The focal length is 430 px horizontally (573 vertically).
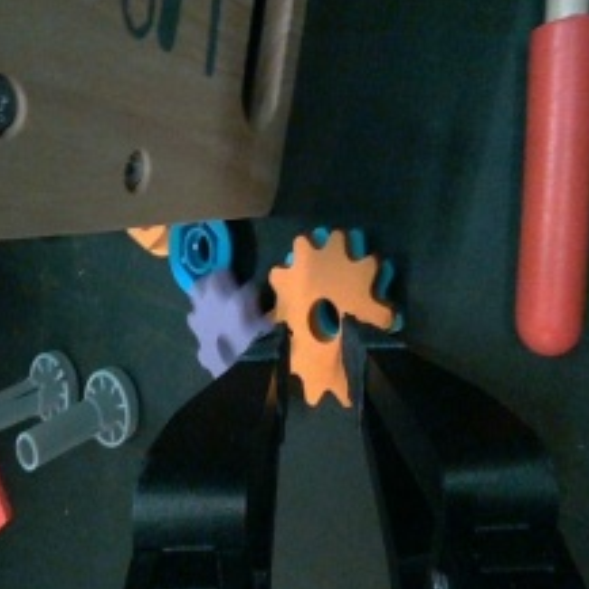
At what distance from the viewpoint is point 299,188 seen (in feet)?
0.588

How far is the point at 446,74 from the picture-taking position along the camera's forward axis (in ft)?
0.496

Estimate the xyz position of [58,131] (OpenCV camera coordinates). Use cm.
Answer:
(-4.8, -2.5, 8.7)

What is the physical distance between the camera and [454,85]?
0.151 m

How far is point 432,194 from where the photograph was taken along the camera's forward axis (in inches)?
6.21

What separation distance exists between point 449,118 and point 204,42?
0.288ft

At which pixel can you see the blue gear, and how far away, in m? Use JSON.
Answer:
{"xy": [199, 251], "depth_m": 0.191}

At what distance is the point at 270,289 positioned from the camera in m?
0.191

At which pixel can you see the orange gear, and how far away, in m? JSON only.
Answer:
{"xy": [337, 283], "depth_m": 0.160}

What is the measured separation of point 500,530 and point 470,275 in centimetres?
9.6

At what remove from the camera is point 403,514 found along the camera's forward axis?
0.349 feet

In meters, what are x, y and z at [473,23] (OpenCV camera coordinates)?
(0.062, -0.071, 0.146)

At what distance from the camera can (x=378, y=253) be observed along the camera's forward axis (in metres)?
0.169

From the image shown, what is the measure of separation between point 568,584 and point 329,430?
125mm

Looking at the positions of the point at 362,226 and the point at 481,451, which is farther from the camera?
the point at 362,226

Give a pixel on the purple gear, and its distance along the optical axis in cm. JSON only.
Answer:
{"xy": [215, 327], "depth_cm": 18.8}

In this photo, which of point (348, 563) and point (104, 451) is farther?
point (104, 451)

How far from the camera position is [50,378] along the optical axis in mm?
240

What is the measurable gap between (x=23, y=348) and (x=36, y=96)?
0.227m

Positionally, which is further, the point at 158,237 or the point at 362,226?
the point at 158,237
